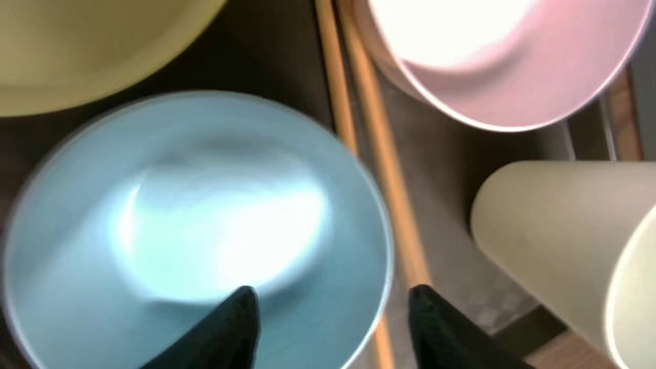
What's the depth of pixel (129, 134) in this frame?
The camera is 0.114 m from pixel (129, 134).
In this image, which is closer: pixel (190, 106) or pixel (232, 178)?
Pixel (190, 106) is closer to the camera.
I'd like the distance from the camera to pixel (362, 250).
Pixel (362, 250) sits about 0.136 m away.
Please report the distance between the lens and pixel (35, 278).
Roughly 0.102 m.
